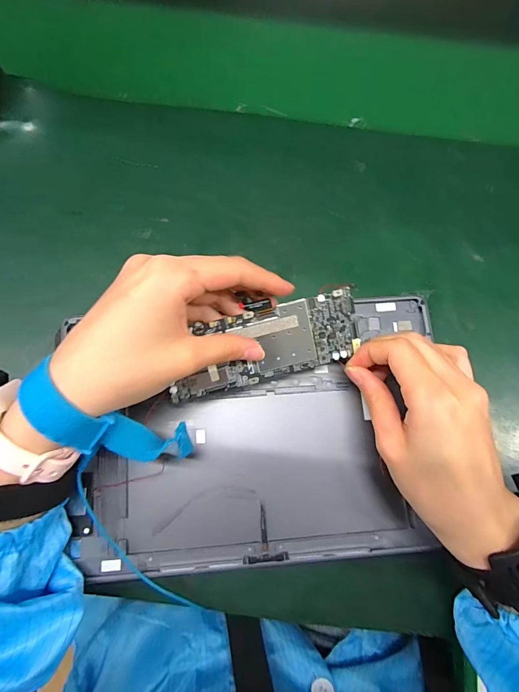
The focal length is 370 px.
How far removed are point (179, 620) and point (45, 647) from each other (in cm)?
20.8

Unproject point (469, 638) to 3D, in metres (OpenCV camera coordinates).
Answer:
(0.127, 0.176, 0.223)

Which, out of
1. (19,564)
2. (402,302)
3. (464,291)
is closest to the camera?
(19,564)

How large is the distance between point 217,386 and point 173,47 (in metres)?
0.451

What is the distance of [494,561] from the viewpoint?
0.624 ft

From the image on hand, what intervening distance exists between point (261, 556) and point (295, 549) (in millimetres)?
22

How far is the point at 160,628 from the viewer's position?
0.361 meters

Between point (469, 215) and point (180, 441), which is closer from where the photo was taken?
point (180, 441)

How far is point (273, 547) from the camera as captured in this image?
0.232m

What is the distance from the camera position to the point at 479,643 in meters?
0.218

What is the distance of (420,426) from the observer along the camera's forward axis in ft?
0.624

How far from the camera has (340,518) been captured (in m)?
0.241

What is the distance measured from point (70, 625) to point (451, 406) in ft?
0.758

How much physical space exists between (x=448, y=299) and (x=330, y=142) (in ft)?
0.570

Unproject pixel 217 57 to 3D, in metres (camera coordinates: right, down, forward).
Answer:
(-0.054, -0.374, 0.480)

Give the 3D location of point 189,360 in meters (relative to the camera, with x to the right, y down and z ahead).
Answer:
(-0.036, 0.008, 0.189)

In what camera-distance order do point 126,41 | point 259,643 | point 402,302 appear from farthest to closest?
point 126,41 > point 259,643 > point 402,302

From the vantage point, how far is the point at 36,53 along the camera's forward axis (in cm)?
34.6

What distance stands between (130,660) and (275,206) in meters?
0.437

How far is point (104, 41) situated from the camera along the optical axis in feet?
1.325

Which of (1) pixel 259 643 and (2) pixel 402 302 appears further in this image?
(1) pixel 259 643

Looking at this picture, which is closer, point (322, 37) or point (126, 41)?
point (126, 41)

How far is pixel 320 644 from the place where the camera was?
0.373 meters
